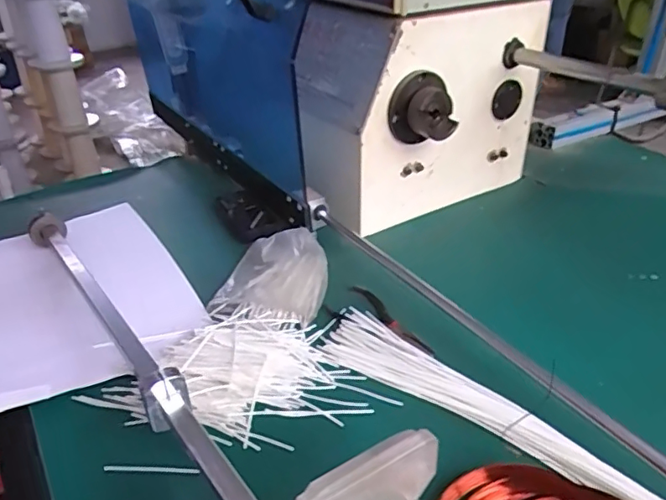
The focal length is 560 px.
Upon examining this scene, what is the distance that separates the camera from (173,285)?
830 mm

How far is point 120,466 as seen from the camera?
44.1 cm

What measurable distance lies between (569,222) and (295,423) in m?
0.499

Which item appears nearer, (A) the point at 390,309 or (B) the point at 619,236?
(A) the point at 390,309

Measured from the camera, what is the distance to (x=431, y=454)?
1.065 feet

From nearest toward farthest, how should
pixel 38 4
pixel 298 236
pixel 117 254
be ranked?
pixel 298 236 < pixel 117 254 < pixel 38 4

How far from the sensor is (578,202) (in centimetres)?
83.1

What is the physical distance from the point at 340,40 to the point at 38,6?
221.6 centimetres

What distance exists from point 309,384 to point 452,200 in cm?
41.3

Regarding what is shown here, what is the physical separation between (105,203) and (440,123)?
507 mm

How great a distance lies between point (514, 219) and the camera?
2.521 ft

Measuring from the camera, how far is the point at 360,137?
0.669 meters

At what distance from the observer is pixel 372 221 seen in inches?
29.28

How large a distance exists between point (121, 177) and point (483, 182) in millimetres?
577

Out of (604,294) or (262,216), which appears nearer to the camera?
(604,294)

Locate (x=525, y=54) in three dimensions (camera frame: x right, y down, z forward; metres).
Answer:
(0.259, -0.262, 0.748)

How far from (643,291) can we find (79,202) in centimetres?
80.1

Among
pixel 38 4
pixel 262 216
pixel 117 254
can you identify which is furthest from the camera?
pixel 38 4

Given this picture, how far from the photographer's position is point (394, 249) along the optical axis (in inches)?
27.17

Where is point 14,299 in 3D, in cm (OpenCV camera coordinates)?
(-37.6, 5.8, 65.7)

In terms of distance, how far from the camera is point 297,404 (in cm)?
49.0

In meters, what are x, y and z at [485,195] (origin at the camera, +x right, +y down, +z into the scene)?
(0.231, -0.082, 0.845)

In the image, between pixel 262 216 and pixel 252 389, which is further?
pixel 262 216
